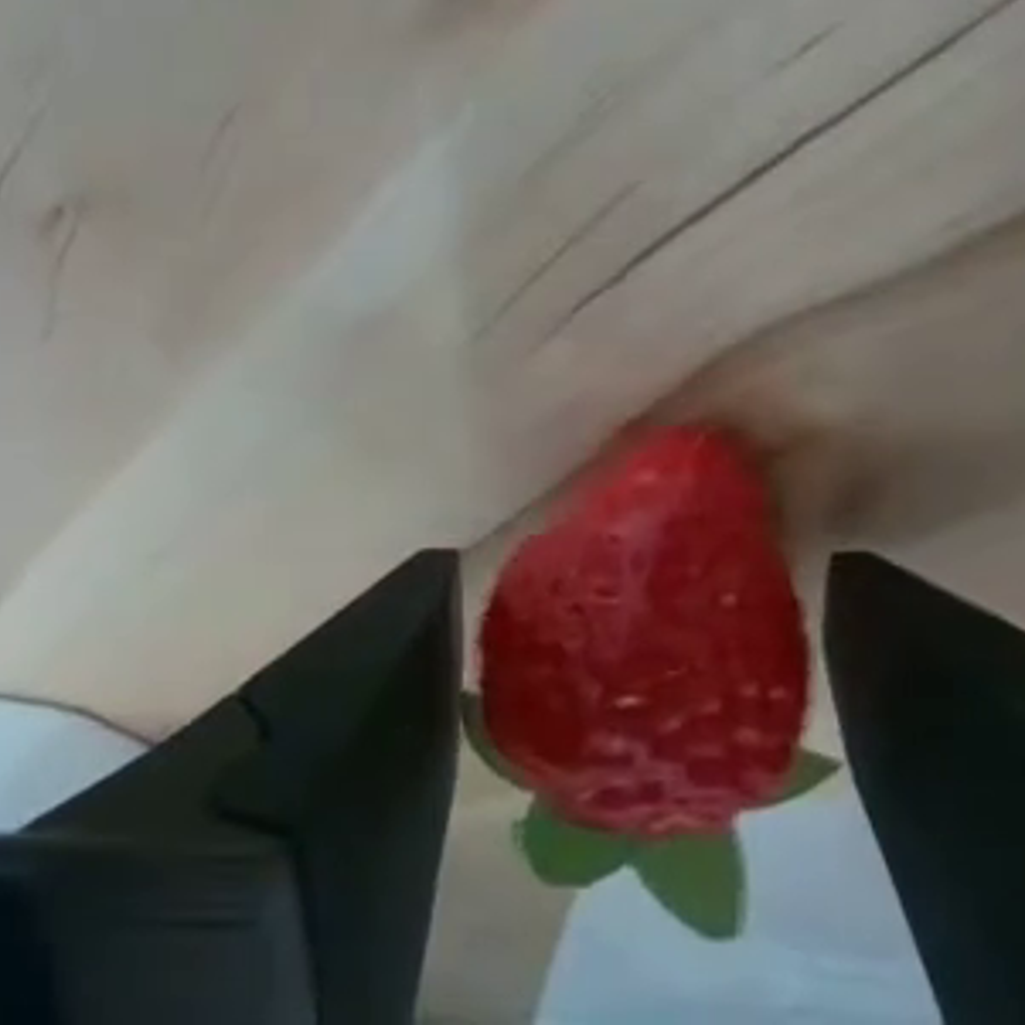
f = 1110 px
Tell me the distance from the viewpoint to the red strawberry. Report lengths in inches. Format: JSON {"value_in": 3.9}
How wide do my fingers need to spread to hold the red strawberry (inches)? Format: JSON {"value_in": 1.2}
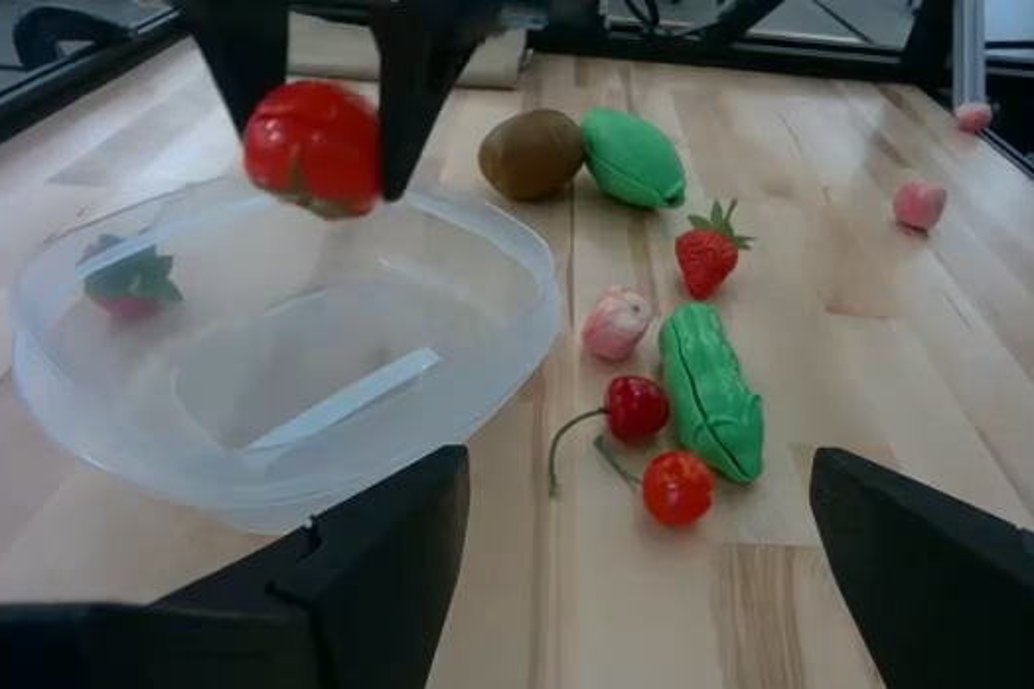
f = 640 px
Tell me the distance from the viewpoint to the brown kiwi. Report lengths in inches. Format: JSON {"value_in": 14.1}
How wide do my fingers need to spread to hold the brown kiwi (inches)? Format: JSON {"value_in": 2.4}
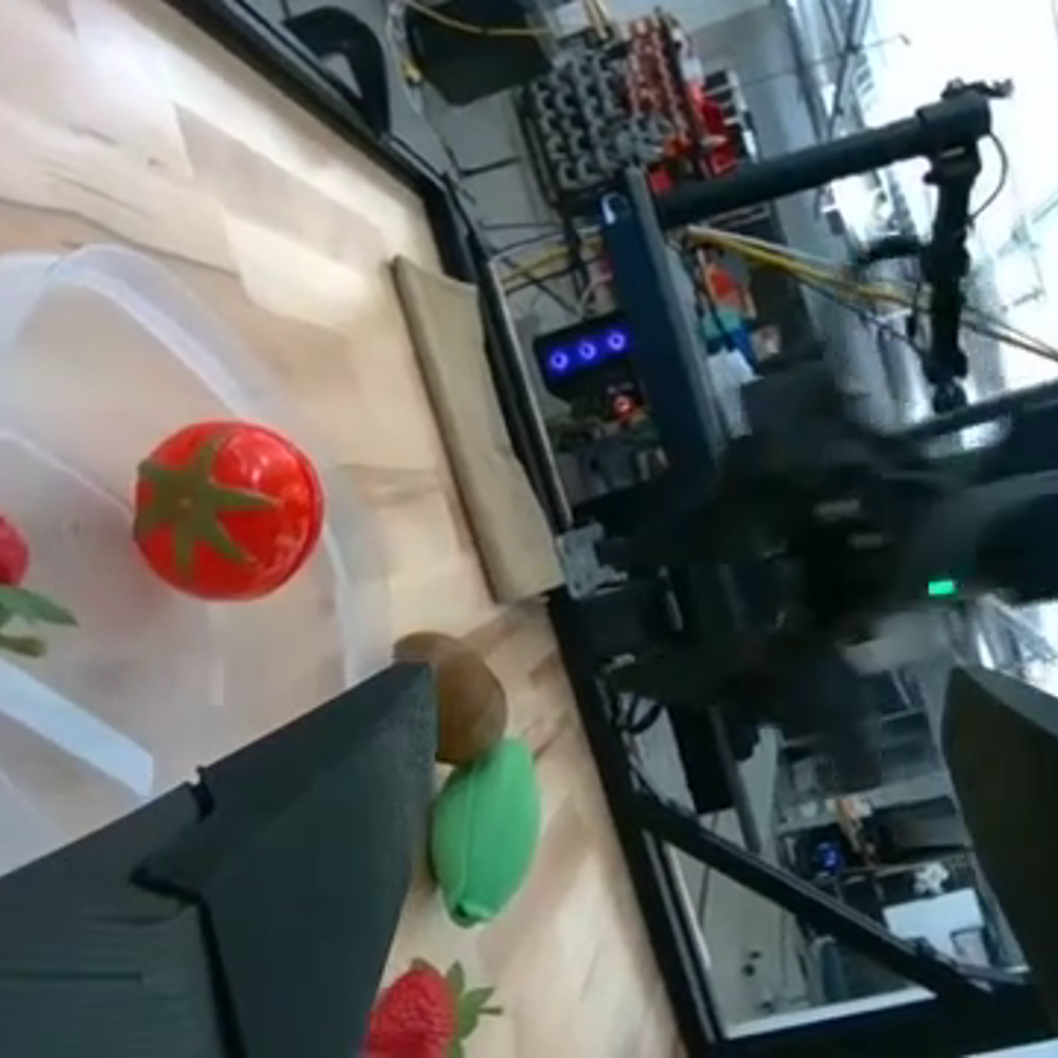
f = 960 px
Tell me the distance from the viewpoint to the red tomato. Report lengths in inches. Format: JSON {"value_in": 10.1}
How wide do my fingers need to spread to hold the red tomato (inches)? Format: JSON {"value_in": 1.9}
